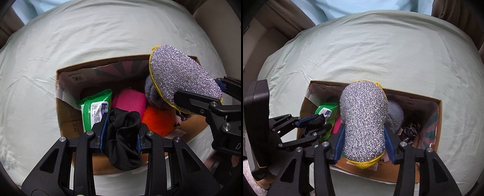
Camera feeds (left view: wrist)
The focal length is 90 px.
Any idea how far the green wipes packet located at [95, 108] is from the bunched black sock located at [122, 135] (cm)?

roughly 7.6 cm

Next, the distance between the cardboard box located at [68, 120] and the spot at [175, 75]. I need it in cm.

roughly 16.4 cm

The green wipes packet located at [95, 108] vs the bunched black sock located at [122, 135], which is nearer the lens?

the bunched black sock

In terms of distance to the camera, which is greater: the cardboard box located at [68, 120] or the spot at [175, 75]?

the cardboard box located at [68, 120]

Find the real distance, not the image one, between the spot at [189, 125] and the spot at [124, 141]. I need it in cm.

roughly 17.3 cm

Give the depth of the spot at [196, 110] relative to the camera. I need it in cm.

roughly 7.2 cm

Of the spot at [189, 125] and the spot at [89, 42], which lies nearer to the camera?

the spot at [189, 125]

